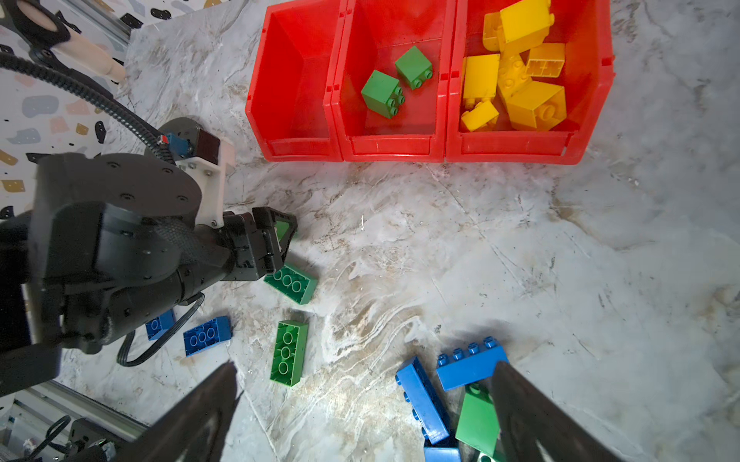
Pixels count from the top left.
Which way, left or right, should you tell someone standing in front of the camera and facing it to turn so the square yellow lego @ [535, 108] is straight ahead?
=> Left.
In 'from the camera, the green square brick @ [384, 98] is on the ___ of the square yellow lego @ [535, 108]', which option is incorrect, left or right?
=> Right.
